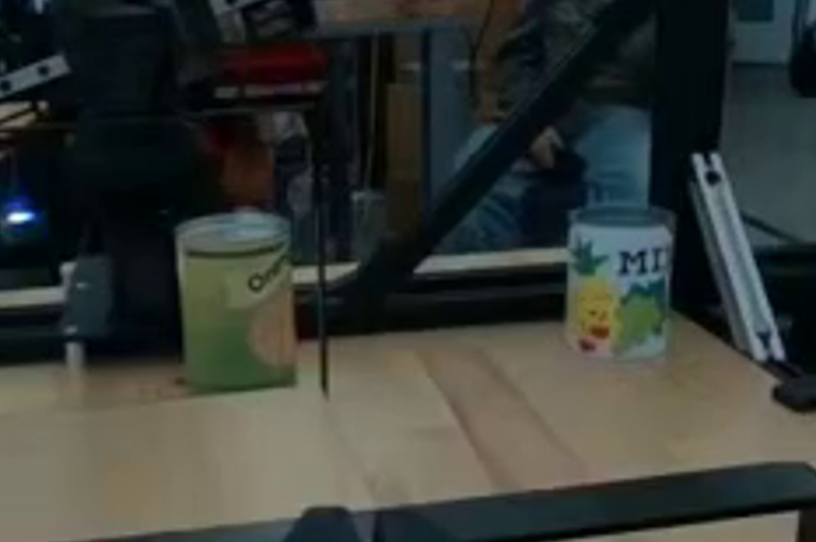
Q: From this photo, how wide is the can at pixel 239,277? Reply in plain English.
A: Roughly 2.5 inches.
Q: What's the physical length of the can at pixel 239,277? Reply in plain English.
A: Roughly 4.1 inches.
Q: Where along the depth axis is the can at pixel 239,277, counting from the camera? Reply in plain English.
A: I'd estimate 25.6 inches.
